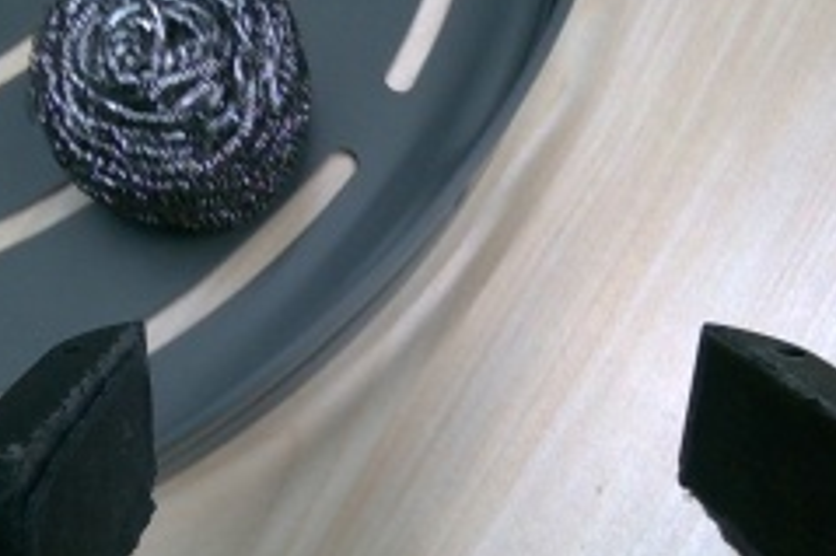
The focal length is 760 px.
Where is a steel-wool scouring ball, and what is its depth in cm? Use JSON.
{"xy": [176, 85], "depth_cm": 14.8}
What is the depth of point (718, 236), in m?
0.19
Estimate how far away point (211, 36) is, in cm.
15.1
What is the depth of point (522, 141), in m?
0.19
